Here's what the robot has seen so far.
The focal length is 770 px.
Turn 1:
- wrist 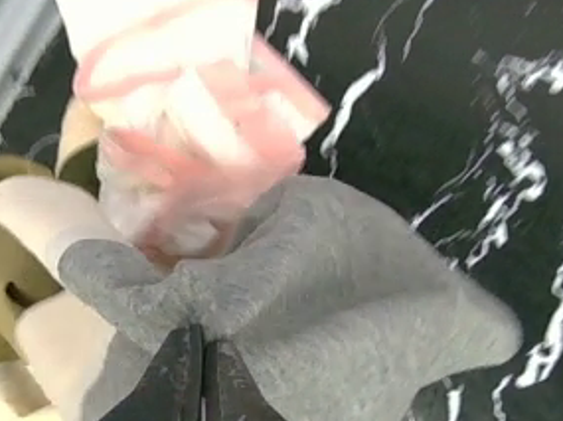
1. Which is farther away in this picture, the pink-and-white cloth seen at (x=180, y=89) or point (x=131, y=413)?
The pink-and-white cloth seen at (x=180, y=89)
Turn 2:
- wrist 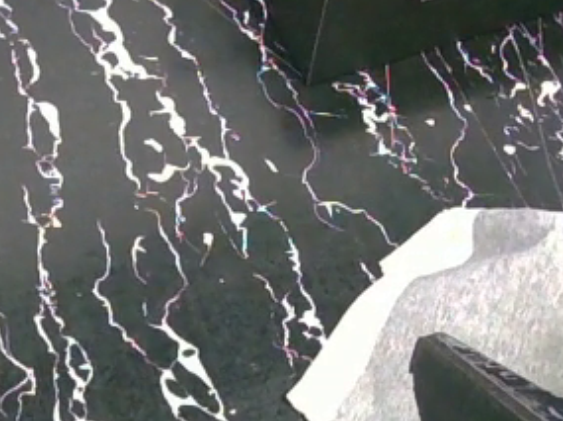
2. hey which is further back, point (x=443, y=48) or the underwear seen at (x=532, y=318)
Point (x=443, y=48)
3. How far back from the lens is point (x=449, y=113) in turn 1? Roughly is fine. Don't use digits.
Thirty-nine centimetres
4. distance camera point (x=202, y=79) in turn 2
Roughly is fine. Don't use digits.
Forty-seven centimetres
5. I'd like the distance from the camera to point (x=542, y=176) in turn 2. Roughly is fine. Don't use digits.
Forty-six centimetres
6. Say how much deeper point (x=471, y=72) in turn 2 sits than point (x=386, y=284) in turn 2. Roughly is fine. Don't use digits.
Eight centimetres
